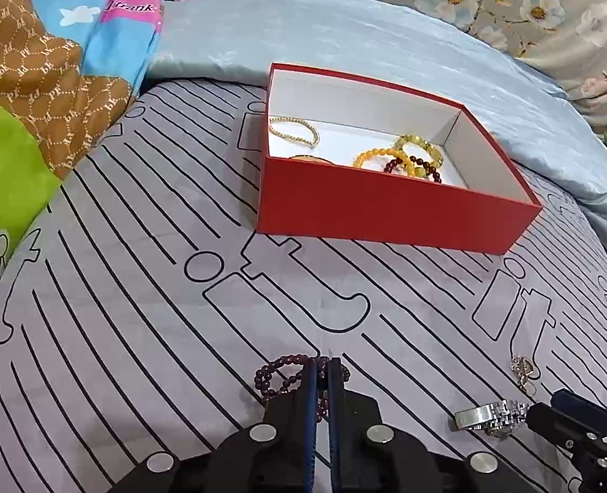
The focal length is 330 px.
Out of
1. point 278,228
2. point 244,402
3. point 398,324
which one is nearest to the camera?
point 244,402

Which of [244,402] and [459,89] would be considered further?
[459,89]

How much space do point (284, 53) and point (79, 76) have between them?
0.885 ft

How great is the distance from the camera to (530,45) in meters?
0.834

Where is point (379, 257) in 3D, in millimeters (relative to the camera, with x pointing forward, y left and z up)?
(239, -55, -8)

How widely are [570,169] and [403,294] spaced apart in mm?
455

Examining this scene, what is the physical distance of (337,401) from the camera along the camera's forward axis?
91 millimetres

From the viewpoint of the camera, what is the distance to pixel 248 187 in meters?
0.265

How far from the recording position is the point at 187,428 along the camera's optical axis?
0.476 feet

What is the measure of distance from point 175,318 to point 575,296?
1.203 ft

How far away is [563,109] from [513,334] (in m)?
1.060

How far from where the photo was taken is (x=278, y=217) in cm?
22.4

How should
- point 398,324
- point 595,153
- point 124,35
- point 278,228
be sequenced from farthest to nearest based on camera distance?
point 595,153
point 124,35
point 278,228
point 398,324

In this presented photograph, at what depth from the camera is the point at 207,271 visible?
8.14 inches

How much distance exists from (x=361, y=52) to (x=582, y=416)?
1.810ft

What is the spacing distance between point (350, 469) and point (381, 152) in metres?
0.301

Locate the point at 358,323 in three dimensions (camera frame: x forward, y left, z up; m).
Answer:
(0.202, -0.034, -0.048)

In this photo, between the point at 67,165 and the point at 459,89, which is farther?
the point at 459,89

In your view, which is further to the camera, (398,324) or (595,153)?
(595,153)

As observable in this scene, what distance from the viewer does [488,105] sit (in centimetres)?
47.7

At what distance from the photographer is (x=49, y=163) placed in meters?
0.274

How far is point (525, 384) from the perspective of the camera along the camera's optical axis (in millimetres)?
191

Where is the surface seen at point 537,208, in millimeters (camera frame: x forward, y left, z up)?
(225, -190, 36)
